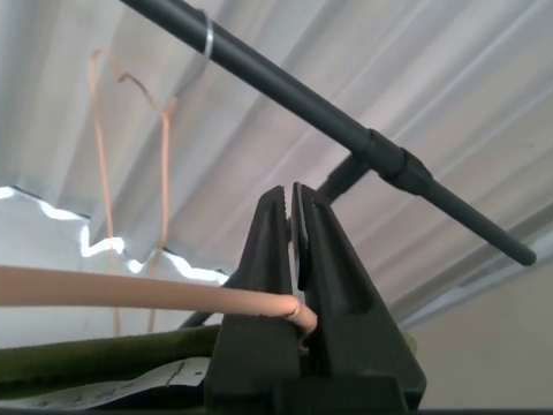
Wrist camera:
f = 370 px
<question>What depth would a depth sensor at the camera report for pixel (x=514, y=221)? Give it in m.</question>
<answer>1.311</answer>
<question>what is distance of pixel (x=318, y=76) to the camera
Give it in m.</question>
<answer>1.002</answer>
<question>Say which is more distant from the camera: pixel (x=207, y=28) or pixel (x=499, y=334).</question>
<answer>pixel (x=499, y=334)</answer>
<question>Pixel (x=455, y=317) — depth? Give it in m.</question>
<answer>1.262</answer>
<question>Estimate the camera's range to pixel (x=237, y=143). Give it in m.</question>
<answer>1.120</answer>
